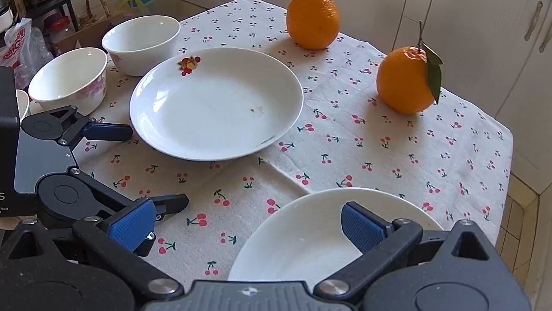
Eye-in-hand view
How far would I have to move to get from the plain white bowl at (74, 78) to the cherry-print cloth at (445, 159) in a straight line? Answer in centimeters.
About 48.1 cm apart.
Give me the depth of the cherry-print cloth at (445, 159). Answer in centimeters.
Roughly 27.8 cm.
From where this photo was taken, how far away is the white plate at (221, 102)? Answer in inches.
The depth is 13.2 in.
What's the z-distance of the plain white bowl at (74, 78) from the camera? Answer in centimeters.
Around 33.9 cm.
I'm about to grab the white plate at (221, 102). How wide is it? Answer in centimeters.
Probably around 17.7 cm.
